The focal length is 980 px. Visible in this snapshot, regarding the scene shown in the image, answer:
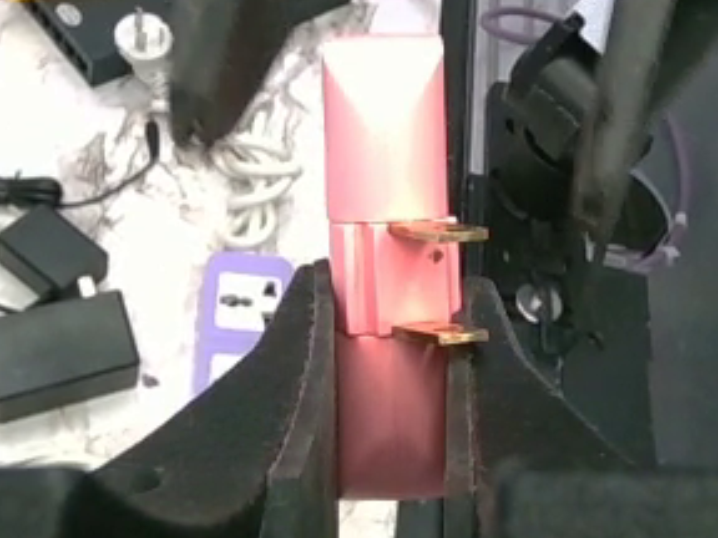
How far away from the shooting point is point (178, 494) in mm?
74

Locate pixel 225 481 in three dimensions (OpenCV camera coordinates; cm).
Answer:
(-1.0, 1.6, 7.7)

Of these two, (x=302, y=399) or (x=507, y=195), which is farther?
(x=507, y=195)

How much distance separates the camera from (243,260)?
0.555 metres

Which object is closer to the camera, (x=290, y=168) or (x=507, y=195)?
(x=290, y=168)

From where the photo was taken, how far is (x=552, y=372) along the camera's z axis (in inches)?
23.30

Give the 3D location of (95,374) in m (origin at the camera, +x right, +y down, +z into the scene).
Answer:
(-0.128, 0.051, 0.503)

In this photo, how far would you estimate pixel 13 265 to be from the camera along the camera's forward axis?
541 millimetres

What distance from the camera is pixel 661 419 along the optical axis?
1.946 feet

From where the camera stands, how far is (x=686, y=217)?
68.8 cm

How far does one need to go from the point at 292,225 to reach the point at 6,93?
0.640 ft

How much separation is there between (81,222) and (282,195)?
0.400ft

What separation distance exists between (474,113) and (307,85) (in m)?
0.122

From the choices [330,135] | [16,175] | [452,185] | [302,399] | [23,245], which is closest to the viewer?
[302,399]

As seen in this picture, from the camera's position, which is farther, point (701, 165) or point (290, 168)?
point (701, 165)

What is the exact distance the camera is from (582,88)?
21.03 inches

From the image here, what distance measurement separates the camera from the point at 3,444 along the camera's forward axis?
50.4cm

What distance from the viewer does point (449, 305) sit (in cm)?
12.8

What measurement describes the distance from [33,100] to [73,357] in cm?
19.8

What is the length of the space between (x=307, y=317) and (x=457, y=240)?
0.071 ft

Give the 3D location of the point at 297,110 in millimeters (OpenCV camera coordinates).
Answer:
(-41, -108, 665)

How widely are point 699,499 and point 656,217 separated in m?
0.680

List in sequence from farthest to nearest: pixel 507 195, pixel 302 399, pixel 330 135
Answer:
pixel 507 195, pixel 330 135, pixel 302 399
